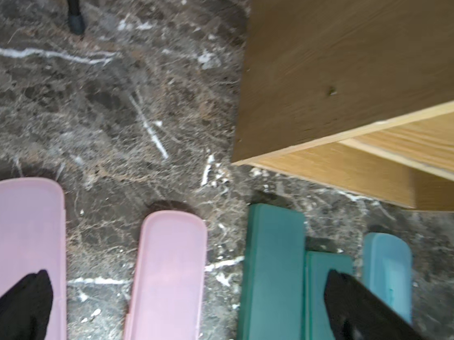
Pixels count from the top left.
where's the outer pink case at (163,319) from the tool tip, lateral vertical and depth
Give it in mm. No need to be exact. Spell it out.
left: thirty millimetres / down: one hundred ninety-five millimetres / forward: one hundred four millimetres
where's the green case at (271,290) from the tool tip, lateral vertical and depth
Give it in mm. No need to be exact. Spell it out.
right: ninety millimetres / down: two hundred four millimetres / forward: one hundred thirty-nine millimetres
